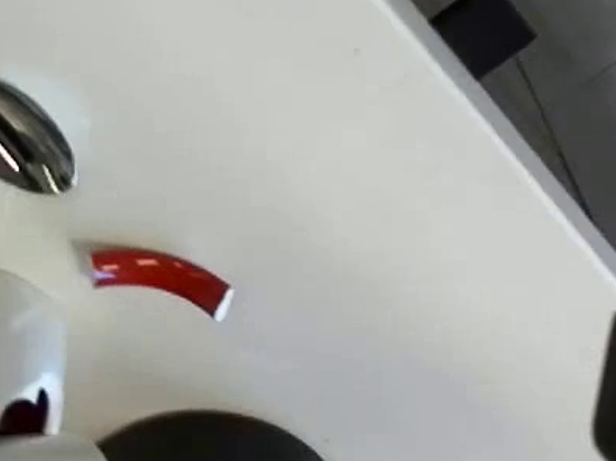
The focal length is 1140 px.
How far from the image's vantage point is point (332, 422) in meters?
0.484

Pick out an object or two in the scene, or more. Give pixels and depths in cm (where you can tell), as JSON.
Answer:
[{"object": "white mug", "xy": [2, 316]}, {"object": "counter", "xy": [317, 410], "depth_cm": 48.0}]

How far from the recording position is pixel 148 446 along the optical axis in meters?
0.466

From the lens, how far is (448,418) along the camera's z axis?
0.484 meters

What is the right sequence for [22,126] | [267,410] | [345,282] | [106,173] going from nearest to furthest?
[22,126] → [106,173] → [345,282] → [267,410]

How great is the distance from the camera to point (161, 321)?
0.451m

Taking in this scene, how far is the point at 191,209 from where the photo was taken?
0.420 meters

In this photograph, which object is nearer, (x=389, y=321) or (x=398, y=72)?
(x=398, y=72)

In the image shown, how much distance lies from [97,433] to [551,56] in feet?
3.184

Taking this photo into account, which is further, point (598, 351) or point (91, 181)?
point (598, 351)

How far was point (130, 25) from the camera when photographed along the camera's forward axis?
0.377m

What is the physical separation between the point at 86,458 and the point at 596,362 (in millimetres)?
205

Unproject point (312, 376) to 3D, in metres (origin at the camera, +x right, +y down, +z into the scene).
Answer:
(0.001, 0.059, 0.469)

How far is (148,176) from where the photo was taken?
0.412 metres

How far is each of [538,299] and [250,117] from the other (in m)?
0.132

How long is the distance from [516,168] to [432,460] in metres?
0.144

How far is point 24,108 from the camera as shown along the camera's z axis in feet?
1.244

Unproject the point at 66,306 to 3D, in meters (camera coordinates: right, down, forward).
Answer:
(-0.095, 0.030, 0.444)
